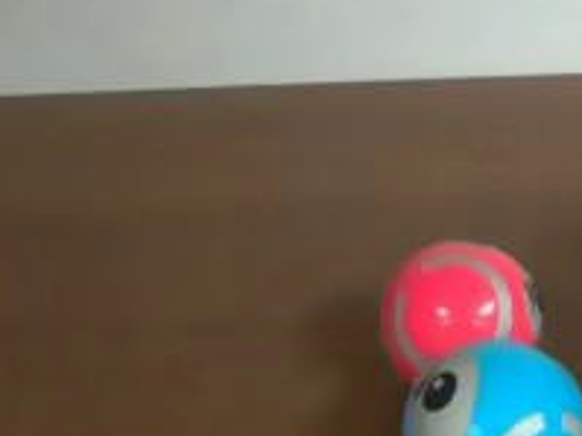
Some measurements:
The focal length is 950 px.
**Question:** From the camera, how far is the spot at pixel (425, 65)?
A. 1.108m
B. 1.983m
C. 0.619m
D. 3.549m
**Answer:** C.

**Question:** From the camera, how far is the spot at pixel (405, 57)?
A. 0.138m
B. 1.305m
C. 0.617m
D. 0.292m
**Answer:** C.

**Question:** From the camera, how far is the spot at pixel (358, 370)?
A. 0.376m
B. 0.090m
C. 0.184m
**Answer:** A.

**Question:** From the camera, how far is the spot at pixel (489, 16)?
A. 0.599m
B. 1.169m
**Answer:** A.

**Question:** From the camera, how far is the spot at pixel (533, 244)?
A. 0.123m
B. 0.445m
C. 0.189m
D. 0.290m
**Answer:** B.

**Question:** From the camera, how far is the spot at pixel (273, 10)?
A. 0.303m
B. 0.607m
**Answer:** B.

